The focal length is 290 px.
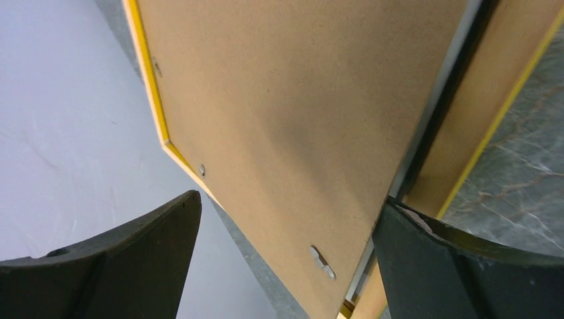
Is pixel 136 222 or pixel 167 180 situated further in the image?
pixel 167 180

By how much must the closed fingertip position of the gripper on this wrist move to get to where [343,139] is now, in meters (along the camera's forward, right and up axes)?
(-0.021, 0.027, 0.028)

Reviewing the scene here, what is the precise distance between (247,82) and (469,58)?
4.56 inches

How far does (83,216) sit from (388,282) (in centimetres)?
42.6

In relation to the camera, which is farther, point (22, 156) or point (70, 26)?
point (70, 26)

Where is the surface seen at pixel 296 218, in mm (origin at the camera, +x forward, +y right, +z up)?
(192, 6, -39)

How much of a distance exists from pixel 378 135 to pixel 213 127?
0.545 ft

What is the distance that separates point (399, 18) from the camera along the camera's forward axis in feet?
0.29

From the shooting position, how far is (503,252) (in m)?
0.07

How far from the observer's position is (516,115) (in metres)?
0.11

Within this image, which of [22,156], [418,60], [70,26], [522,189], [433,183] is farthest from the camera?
[70,26]

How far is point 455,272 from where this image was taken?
71 mm

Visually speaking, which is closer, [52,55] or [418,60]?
[418,60]

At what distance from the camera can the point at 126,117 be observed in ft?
1.50

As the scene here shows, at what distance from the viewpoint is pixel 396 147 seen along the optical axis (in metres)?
0.11

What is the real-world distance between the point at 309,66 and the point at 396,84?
0.144ft

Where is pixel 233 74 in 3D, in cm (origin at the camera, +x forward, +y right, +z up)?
(18.5, -3.5, 5.5)

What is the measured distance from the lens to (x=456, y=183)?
0.440 feet

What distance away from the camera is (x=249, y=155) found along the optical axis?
21.3 centimetres

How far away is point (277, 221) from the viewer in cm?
21.9

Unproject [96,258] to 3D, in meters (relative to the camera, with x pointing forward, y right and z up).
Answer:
(0.068, -0.045, -0.023)

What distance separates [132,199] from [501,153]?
451 millimetres

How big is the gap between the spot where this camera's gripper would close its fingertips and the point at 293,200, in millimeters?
37

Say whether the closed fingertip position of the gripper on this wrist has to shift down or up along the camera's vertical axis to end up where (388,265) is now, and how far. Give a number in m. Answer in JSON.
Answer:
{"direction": "down", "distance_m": 0.025}

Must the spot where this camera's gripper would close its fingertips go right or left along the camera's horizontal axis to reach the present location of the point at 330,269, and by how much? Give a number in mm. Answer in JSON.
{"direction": "right", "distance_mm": 30}

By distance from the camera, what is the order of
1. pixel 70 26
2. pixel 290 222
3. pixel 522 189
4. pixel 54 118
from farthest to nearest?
pixel 70 26 → pixel 54 118 → pixel 290 222 → pixel 522 189
